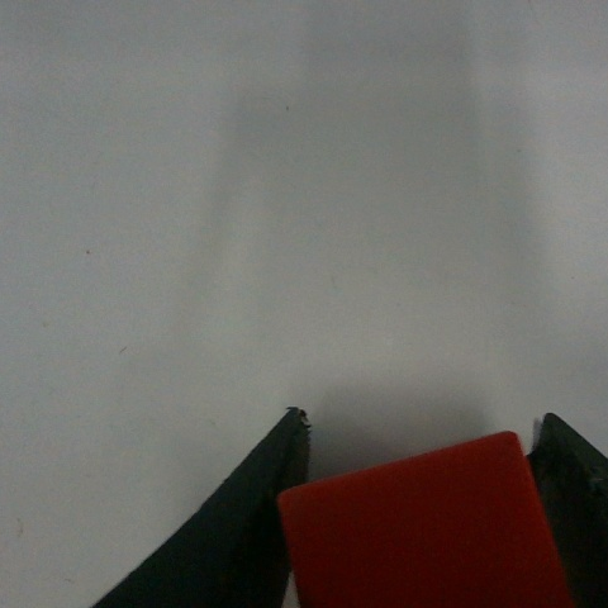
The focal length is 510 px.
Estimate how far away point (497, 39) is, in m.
0.132
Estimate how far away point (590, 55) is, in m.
0.130
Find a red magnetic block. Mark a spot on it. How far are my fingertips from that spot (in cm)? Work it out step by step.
Where the fingertips would meet: pixel (418, 429), depth ≈ 10.1 cm
Red magnetic block: pixel (443, 526), depth ≈ 7.1 cm
Forward = object depth - fingertip depth = 7.1 - 10.1 = -3.0 cm
Right of the fingertips ≈ 0.1 cm
Down from the fingertips ≈ 0.7 cm
Straight-line distance = √(forward² + right² + down²) = √((-3.0)² + 0.1² + 0.7²) = 3.1 cm
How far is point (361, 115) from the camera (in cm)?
12.6
